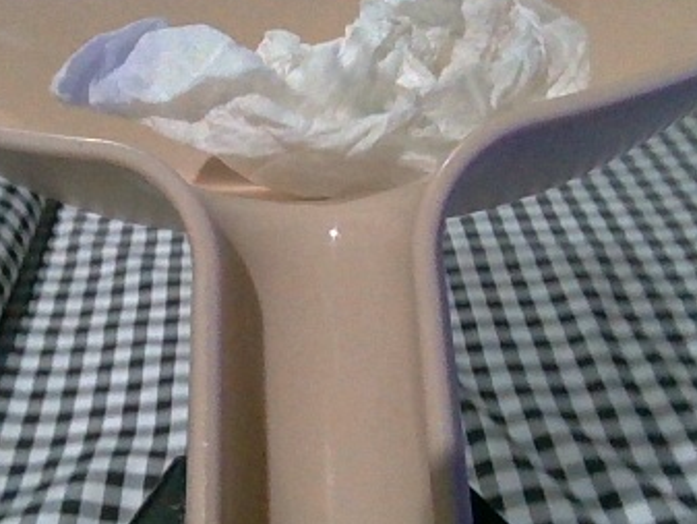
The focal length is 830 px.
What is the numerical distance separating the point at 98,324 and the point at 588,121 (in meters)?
0.51

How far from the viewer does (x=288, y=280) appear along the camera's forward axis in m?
0.10

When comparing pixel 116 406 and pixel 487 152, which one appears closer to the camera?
pixel 487 152

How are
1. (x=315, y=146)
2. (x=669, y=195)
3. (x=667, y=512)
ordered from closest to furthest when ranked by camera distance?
1. (x=315, y=146)
2. (x=667, y=512)
3. (x=669, y=195)

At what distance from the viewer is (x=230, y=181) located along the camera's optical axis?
0.472 ft

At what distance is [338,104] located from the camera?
0.15m

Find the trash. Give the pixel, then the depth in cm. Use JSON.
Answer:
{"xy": [352, 85], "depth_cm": 14.7}

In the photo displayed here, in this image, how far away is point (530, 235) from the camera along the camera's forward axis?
65.2 cm

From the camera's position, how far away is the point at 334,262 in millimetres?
106

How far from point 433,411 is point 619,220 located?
61.4cm

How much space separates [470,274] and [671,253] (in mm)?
145

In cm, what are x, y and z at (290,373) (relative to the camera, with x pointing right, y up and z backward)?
(-0.7, -1.3, -9.8)

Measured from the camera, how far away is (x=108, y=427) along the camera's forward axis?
0.49m

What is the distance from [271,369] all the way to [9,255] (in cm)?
52.7

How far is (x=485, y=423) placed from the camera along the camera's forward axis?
0.49m

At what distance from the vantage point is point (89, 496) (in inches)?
16.89

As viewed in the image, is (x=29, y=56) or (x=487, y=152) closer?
(x=487, y=152)

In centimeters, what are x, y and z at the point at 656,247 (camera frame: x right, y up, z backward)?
(22.1, 0.9, -63.3)
